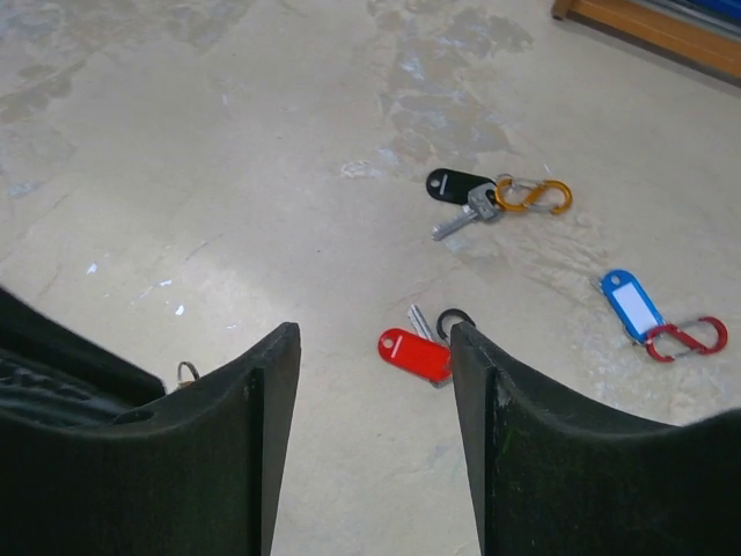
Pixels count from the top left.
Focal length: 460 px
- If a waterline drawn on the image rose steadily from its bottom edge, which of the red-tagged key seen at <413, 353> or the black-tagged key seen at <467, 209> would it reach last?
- the black-tagged key
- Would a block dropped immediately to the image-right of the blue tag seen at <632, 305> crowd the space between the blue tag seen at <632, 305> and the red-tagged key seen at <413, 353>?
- no
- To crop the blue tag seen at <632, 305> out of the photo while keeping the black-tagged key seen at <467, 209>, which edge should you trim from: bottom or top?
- bottom
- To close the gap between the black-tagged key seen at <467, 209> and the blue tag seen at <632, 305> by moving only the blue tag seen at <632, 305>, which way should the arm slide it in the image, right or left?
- left
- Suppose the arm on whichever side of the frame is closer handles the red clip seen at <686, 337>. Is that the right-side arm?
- yes
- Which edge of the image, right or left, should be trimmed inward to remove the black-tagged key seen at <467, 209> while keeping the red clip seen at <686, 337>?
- left
